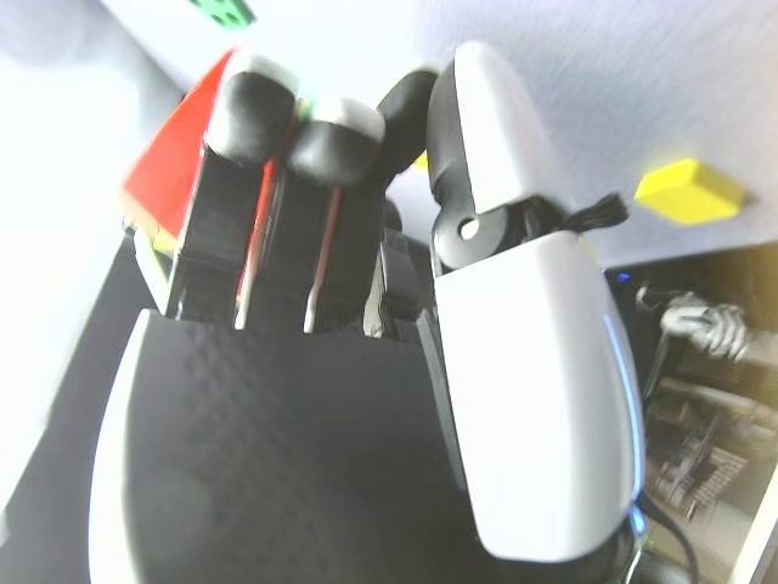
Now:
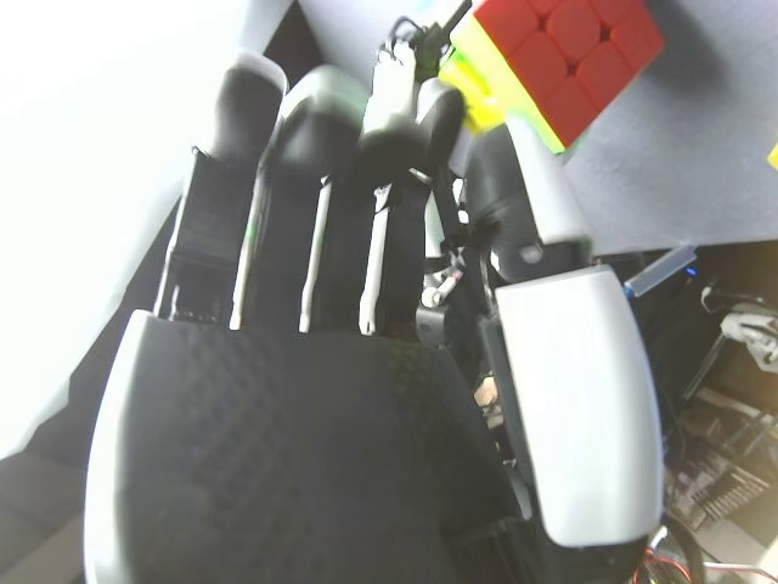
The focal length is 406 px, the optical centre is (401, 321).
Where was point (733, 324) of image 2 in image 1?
[673, 318]
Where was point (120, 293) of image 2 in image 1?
[47, 413]
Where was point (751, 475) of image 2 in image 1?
[729, 453]
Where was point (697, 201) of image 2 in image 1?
[594, 233]
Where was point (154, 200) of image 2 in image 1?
[69, 313]
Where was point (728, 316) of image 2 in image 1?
[666, 313]
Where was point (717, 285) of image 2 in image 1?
[651, 284]
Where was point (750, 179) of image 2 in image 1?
[630, 212]
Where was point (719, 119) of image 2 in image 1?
[585, 169]
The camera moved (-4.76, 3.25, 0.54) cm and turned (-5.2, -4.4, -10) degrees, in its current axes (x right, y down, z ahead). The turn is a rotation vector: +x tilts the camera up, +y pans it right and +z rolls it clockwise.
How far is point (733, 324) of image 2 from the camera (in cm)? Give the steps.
Match in image 1: (673, 318)
Lens distortion: too large to triangulate
Depth: about 122.0 cm
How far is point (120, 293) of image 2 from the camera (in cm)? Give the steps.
Match in image 1: (47, 413)
Lens distortion: too large to triangulate
Depth: about 56.9 cm
